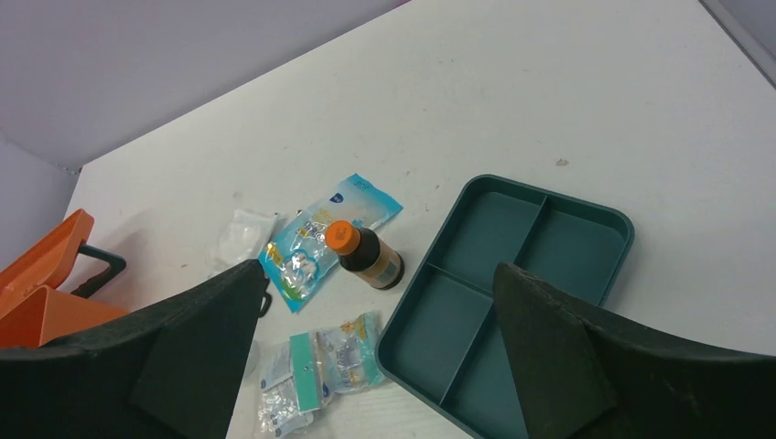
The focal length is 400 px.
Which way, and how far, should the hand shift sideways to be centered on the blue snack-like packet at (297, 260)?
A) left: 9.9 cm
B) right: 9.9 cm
A)
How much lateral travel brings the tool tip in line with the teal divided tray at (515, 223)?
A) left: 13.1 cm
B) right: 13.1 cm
B)
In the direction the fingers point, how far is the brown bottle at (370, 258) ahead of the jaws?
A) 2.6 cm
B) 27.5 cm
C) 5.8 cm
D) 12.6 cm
D)
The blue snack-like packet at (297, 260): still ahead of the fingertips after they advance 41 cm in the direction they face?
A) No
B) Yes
A)
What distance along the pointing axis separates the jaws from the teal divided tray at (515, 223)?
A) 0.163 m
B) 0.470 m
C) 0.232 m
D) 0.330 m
A)
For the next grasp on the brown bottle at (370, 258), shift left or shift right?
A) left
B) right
A)
